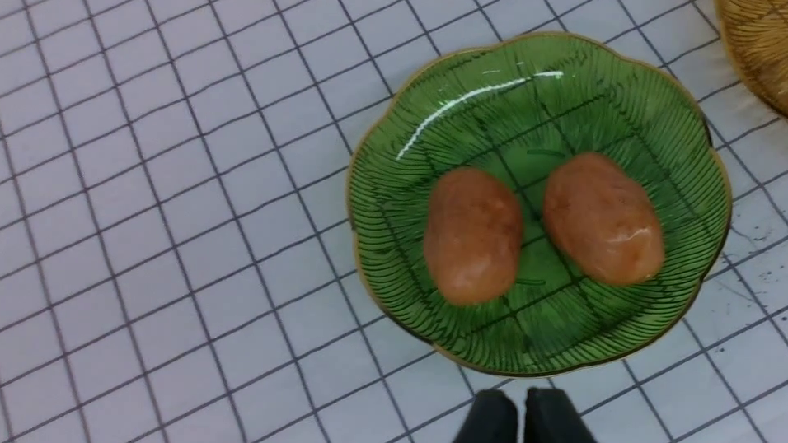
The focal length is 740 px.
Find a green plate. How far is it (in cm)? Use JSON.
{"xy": [520, 103], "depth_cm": 53.2}
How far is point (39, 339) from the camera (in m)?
0.514
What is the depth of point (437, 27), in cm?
57.4
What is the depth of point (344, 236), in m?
0.522
